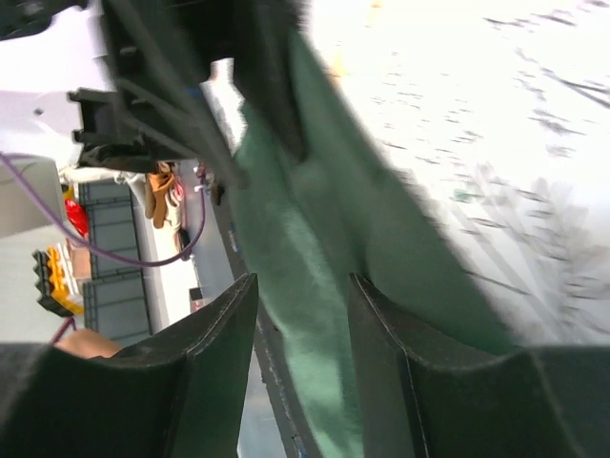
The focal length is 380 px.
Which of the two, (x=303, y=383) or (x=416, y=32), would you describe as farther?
(x=303, y=383)

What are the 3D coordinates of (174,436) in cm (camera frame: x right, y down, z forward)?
(-2.2, 3.4, 6.2)

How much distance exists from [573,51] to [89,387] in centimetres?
10.5

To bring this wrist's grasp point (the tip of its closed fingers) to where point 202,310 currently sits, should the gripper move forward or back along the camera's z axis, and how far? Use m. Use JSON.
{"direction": "back", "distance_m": 0.047}

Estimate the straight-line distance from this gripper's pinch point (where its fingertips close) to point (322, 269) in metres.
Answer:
0.05

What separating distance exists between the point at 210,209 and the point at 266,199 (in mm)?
320

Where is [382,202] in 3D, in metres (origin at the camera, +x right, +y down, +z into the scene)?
(0.029, -0.012, 0.142)

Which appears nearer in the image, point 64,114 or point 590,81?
point 590,81

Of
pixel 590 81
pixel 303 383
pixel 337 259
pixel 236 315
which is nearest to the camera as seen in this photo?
pixel 590 81

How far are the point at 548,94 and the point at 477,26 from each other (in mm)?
29

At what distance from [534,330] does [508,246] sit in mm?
23

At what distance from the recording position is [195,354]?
0.231 ft

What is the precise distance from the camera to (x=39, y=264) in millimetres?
2588

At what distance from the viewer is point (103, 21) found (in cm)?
15.7

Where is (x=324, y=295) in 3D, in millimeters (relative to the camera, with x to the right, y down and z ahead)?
(10, 33, 199)

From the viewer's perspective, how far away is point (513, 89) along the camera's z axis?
0.09 meters

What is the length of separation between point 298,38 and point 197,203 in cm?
50.4

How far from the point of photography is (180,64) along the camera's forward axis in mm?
157

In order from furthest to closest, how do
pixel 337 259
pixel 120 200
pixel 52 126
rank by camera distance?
1. pixel 120 200
2. pixel 52 126
3. pixel 337 259

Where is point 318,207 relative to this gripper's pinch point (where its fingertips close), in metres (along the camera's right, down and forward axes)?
(0.008, -0.032, 0.038)

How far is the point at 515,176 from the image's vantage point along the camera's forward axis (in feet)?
0.31

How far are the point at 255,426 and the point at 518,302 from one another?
462 millimetres

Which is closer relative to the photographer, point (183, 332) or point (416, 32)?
point (183, 332)

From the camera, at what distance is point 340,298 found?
18.4 centimetres

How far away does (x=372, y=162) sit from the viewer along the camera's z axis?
0.15m

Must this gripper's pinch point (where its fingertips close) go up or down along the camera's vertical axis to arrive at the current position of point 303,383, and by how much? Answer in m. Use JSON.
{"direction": "down", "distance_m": 0.066}

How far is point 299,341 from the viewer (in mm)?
216
